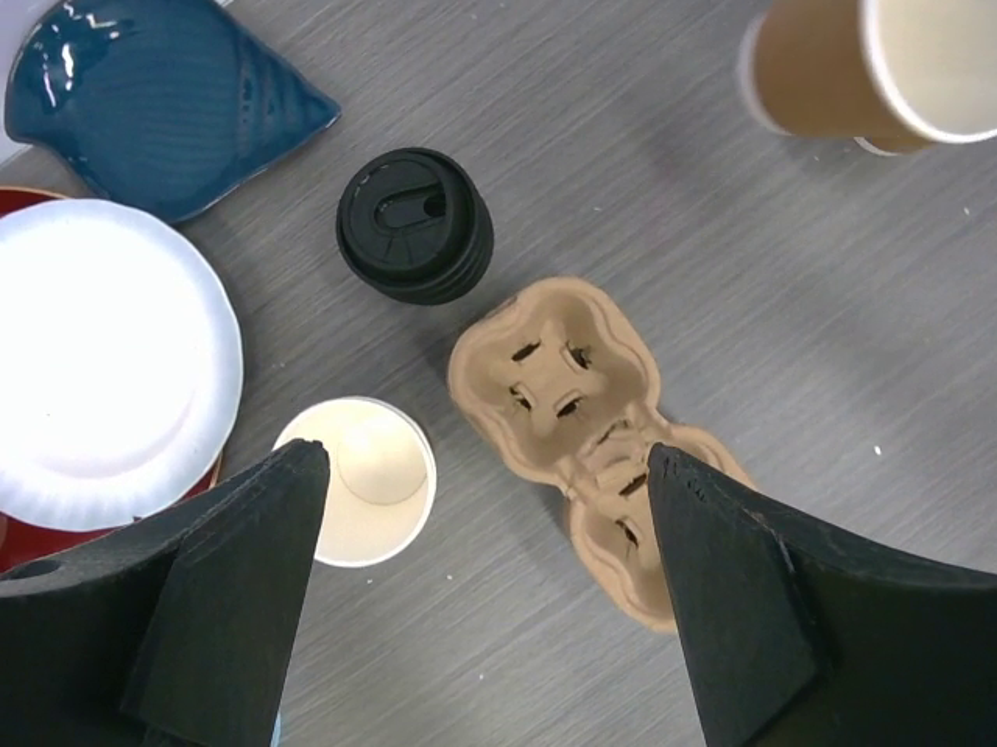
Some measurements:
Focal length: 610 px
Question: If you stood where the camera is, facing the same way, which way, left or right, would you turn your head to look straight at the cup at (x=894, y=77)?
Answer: right

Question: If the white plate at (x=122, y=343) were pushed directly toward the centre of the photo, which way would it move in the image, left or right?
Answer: right

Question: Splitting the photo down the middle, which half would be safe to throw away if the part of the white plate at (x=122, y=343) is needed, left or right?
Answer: right

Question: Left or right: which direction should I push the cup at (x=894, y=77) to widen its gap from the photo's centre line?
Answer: right

